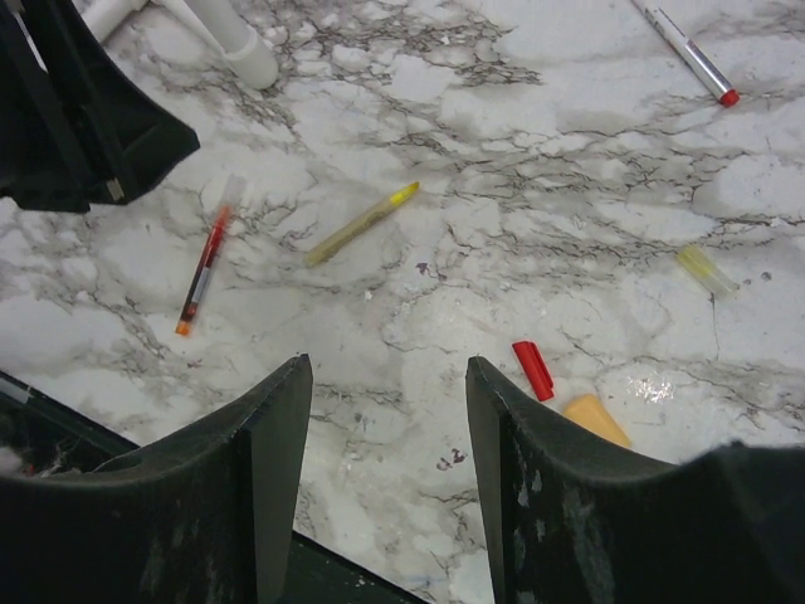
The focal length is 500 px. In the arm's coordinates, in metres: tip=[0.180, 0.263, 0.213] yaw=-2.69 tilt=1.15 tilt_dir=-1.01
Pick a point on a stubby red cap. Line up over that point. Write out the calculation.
Stubby red cap: at (731, 97)
Going straight down, the gripper lands at: (471, 409)
Error right in the picture ≈ 0.189 m
Error up in the picture ≈ 0.202 m
Picture right, in the arm's axes = (cos(yaw), sin(yaw)) = (cos(-2.69), sin(-2.69)) = (-0.900, -0.436)
Picture up, in the arm's axes = (-sin(yaw), cos(yaw)) = (0.436, -0.900)
Move = error right × picture right + error up × picture up = 0.189 × (-0.900, -0.436) + 0.202 × (0.436, -0.900) = (-0.082, -0.264) m
New position = tip + move = (0.180, 0.263) + (-0.082, -0.264) = (0.098, -0.001) m
Length of the move = √((-0.082)² + (-0.264)²) = 0.276 m
Lined up already (within 0.02 m)? 0.276 ≥ 0.02, so no
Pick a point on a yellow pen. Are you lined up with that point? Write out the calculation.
Yellow pen: at (325, 251)
Going straight down, the gripper lands at: (471, 409)
Error right in the picture ≈ -0.105 m
Error up in the picture ≈ 0.121 m
Picture right, in the arm's axes = (cos(yaw), sin(yaw)) = (cos(-2.69), sin(-2.69)) = (-0.900, -0.436)
Picture up, in the arm's axes = (-sin(yaw), cos(yaw)) = (0.436, -0.900)
Move = error right × picture right + error up × picture up = -0.105 × (-0.900, -0.436) + 0.121 × (0.436, -0.900) = (0.147, -0.063) m
New position = tip + move = (0.180, 0.263) + (0.147, -0.063) = (0.327, 0.200) m
Length of the move = √(0.147² + (-0.063)²) = 0.160 m
Lined up (within 0.02 m)? 0.160 ≥ 0.02, so no
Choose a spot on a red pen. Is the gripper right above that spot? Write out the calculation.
Red pen: at (233, 191)
Going straight down, the gripper lands at: (471, 409)
Error right in the picture ≈ -0.194 m
Error up in the picture ≈ 0.186 m
Picture right, in the arm's axes = (cos(yaw), sin(yaw)) = (cos(-2.69), sin(-2.69)) = (-0.900, -0.436)
Picture up, in the arm's axes = (-sin(yaw), cos(yaw)) = (0.436, -0.900)
Move = error right × picture right + error up × picture up = -0.194 × (-0.900, -0.436) + 0.186 × (0.436, -0.900) = (0.256, -0.083) m
New position = tip + move = (0.180, 0.263) + (0.256, -0.083) = (0.436, 0.180) m
Length of the move = √(0.256² + (-0.083)²) = 0.269 m
Lined up (within 0.02 m)? 0.269 ≥ 0.02, so no
